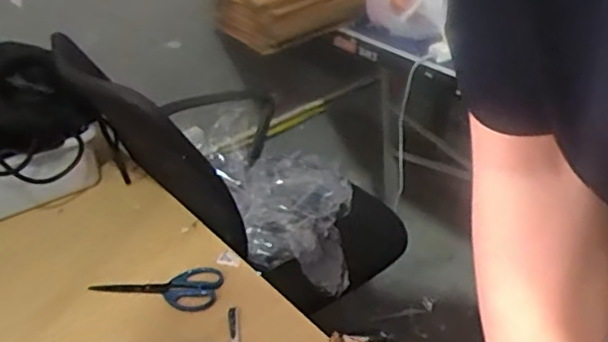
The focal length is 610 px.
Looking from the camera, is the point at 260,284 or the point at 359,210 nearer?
the point at 260,284

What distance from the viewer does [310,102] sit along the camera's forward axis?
1.851 m

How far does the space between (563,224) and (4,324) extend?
776 mm

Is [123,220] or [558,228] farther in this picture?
[123,220]

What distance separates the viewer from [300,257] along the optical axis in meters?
1.196

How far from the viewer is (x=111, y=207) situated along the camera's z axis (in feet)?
3.631

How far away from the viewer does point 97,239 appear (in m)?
1.021

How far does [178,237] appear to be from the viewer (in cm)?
98.7

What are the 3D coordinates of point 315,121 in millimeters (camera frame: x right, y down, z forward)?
(41, -173, 2162)

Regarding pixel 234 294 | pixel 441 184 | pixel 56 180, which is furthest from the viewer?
pixel 441 184

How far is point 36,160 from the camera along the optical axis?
1044 millimetres

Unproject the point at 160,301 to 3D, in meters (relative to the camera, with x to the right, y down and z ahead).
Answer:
(-0.204, 0.185, 0.868)

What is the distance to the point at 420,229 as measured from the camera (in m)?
2.004

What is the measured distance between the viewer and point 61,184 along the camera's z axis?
41.40 inches

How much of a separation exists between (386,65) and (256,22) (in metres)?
0.478

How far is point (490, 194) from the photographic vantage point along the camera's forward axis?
39.8 centimetres

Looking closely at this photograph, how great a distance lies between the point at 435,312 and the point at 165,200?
95.9 centimetres

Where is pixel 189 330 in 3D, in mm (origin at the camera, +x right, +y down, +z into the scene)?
(-153, 212, 815)

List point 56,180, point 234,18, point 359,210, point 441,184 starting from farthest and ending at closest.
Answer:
1. point 441,184
2. point 234,18
3. point 359,210
4. point 56,180

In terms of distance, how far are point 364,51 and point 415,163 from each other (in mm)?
313

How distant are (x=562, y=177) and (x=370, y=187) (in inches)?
75.81

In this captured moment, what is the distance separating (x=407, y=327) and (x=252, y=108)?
2.405 feet

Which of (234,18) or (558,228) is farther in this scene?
(234,18)
